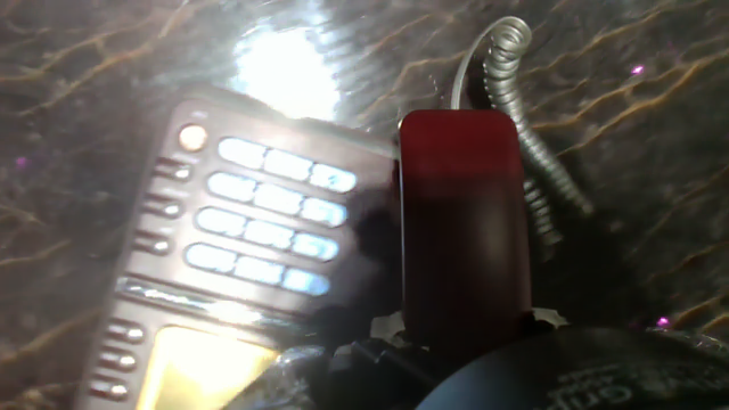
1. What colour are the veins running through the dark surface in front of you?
Golden brown
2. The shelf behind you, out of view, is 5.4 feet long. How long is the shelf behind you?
5.4 feet
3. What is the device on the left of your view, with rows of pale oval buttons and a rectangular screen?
A desk telephone
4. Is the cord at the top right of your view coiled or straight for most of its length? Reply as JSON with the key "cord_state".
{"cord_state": "coiled"}
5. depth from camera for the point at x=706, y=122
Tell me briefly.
It's 12.3 inches away.
